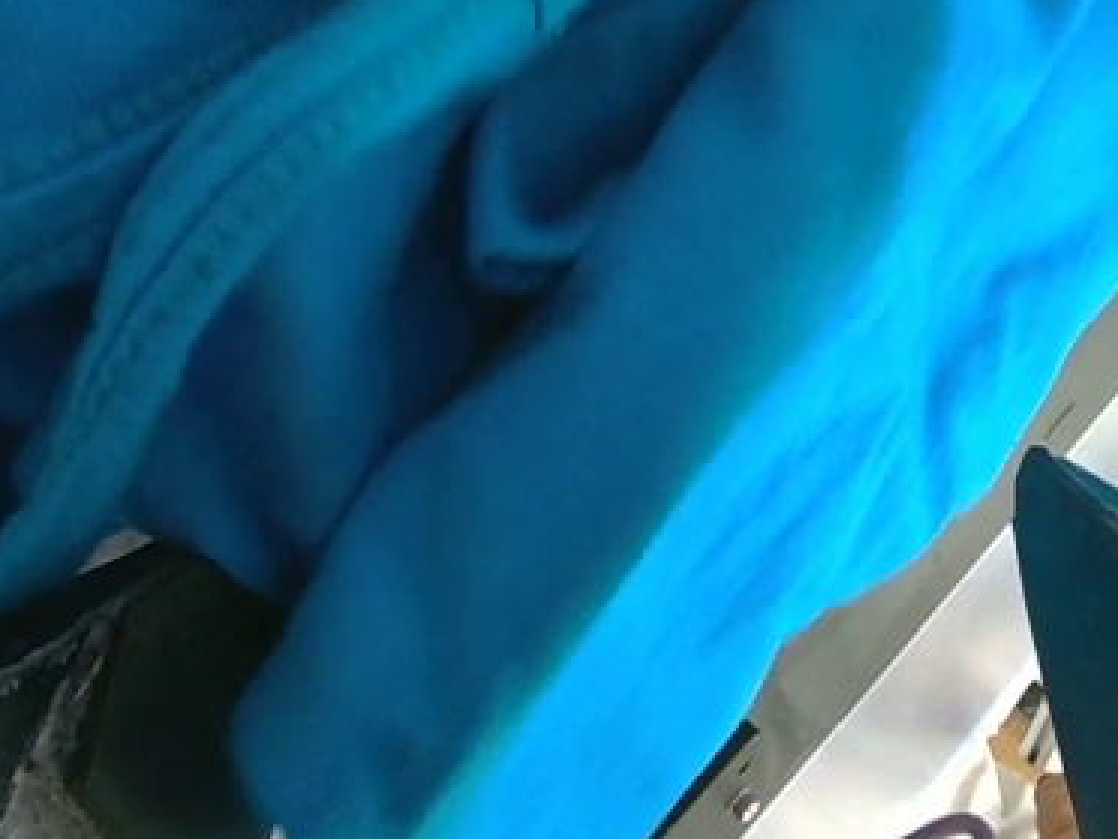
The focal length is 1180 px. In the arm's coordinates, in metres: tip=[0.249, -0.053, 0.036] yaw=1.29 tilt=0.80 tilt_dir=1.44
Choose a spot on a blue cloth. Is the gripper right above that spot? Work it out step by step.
Blue cloth: at (557, 260)
Spot straight below the gripper: (507, 344)
Error right in the picture ~ -0.017 m, after correcting for the viewing angle (in raw pixels, the point is right of the landing spot)
Error up in the picture ~ 0.047 m
Picture right, in the arm's axes = (cos(yaw), sin(yaw)) = (cos(1.29), sin(1.29)) = (0.277, 0.961)
Picture up, in the arm's axes = (-sin(yaw), cos(yaw)) = (-0.961, 0.277)
Move = error right * picture right + error up * picture up = -0.017 * (0.277, 0.961) + 0.047 * (-0.961, 0.277) = (-0.050, -0.003) m
Target = tip + move = (0.249, -0.053) + (-0.050, -0.003) = (0.199, -0.056) m
Length of the move = sqrt((-0.050)**2 + (-0.003)**2) = 0.050 m
Lined up (within 0.02 m)? 0.050 >= 0.02, so no
